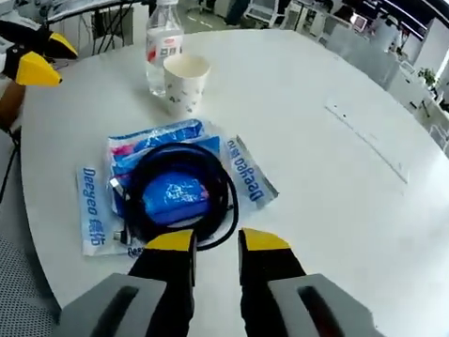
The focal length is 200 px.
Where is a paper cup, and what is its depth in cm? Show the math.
Position in the image: (187, 71)
Edge pixels: (165, 85), (204, 85)
Apparent size = 204 - 165 = 39 px
True size: about 5.3 cm
Depth = focal length * true size / apparent size = 200 * 5.3 / 39 = 27.2 cm
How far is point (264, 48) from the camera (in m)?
0.585
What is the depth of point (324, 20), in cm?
197.9
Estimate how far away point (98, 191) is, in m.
0.187
